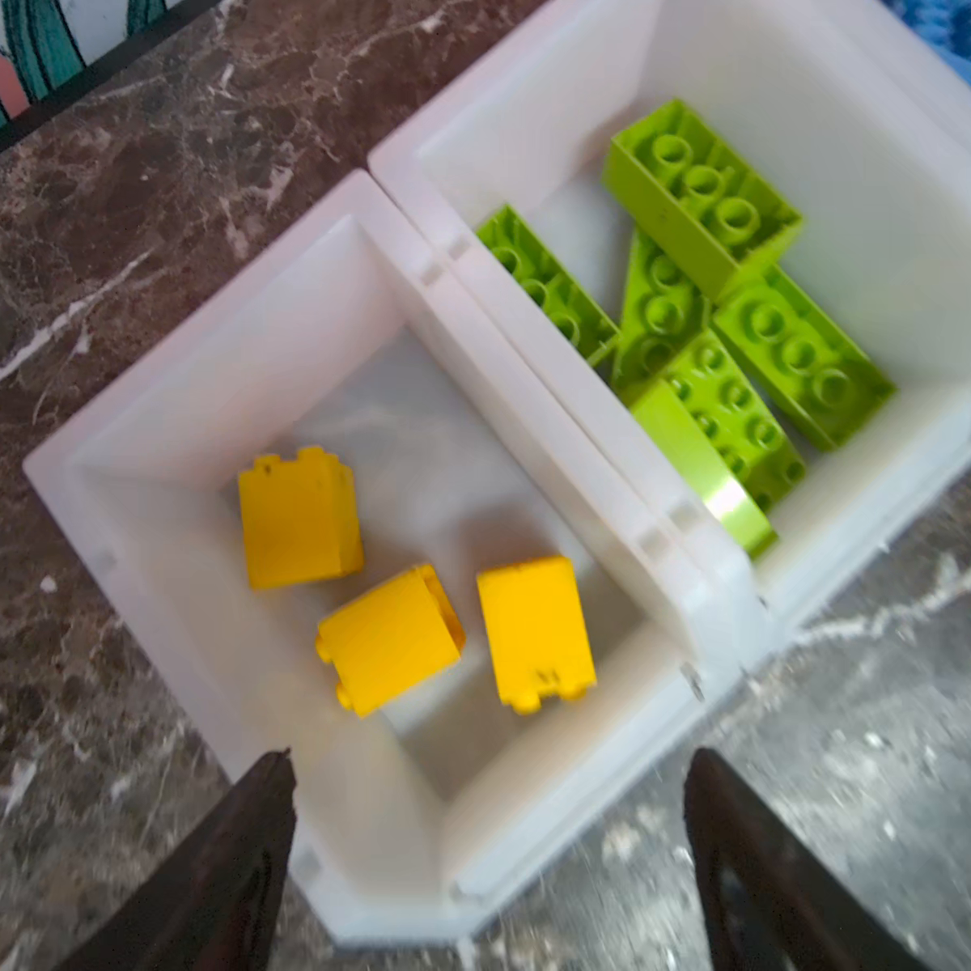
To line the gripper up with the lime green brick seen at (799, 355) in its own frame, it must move 0.030 metres up.
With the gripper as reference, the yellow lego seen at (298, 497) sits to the left.
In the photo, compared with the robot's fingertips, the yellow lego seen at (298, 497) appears higher.
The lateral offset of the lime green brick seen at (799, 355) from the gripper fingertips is 0.123 metres right.
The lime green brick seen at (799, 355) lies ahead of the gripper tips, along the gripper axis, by 0.141 metres.
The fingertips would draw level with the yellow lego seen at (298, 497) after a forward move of 0.103 metres.
